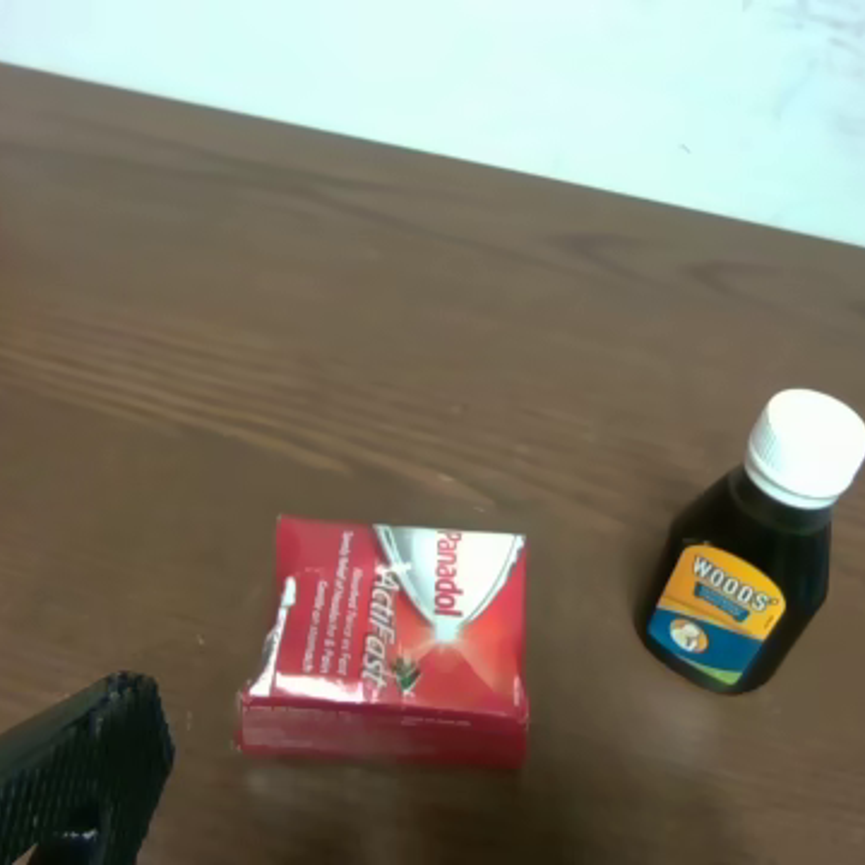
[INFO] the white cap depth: 0.214 metres.
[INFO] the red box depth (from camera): 0.238 metres.
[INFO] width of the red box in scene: 0.077 metres.
